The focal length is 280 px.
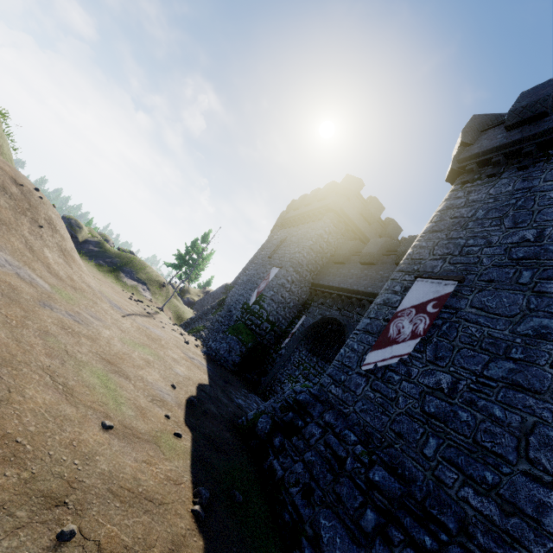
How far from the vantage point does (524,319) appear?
655cm

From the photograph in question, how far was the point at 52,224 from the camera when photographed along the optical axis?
13.3m

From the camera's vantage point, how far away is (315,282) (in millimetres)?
20750

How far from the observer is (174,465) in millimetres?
5570

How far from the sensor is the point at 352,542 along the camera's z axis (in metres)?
5.64

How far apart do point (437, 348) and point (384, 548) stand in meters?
4.66

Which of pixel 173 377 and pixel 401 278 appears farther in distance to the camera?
pixel 401 278

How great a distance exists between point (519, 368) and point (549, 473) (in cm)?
197

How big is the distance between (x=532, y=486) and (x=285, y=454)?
5.66 metres

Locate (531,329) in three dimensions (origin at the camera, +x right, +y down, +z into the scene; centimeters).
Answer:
(583, 121, 631)

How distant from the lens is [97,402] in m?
5.64

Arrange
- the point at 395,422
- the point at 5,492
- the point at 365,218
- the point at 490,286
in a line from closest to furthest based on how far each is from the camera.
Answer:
the point at 5,492
the point at 395,422
the point at 490,286
the point at 365,218

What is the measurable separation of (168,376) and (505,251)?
11.5 meters

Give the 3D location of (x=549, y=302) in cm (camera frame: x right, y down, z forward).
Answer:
(632, 61, 639)

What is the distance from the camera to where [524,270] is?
24.1 feet

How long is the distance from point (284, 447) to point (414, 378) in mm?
4386

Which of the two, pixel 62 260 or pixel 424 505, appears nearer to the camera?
pixel 424 505

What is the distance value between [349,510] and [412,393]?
3.14 meters

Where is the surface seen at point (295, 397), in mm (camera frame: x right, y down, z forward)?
(679, 4240, 9656)

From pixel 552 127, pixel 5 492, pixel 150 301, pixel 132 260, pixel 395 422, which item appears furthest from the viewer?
pixel 132 260

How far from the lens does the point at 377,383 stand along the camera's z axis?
840 cm

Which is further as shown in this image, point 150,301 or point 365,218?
point 150,301

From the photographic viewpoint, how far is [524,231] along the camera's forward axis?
8125 mm
